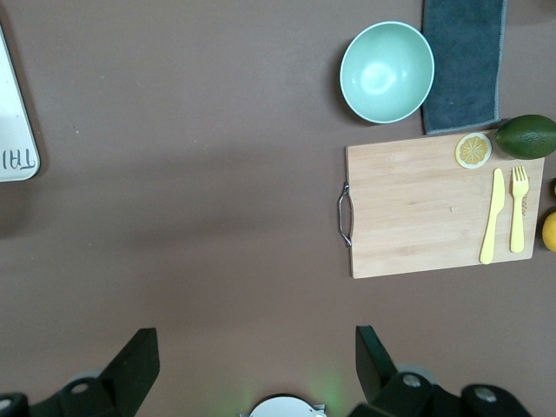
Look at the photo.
<question>Does the cutting board at pixel (420, 206) lie within pixel columns 0 to width / 2?</question>
<answer>no</answer>
<question>Would it be wrong to say the cutting board at pixel (420, 206) is in the left half of the picture?</question>
<answer>yes</answer>
